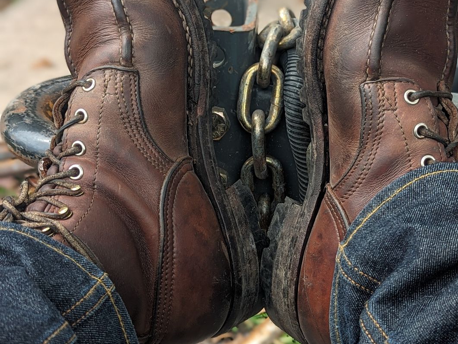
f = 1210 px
Kindly provide the distance between the lugged rubber sole at [313, 103] and the brown leather boot at [365, 89].
Answer: 31 millimeters
What's the distance from my viewpoint to the boot heel at [284, 267]?
Answer: 678 millimeters
How far off is the lugged rubber sole at [313, 103] from whoever took this picture?
Answer: 680 millimeters
I need the actual distance from the metal chain at [260, 118] to the boot heel at [284, 267], not the on-screen one.
Answer: 85 millimeters
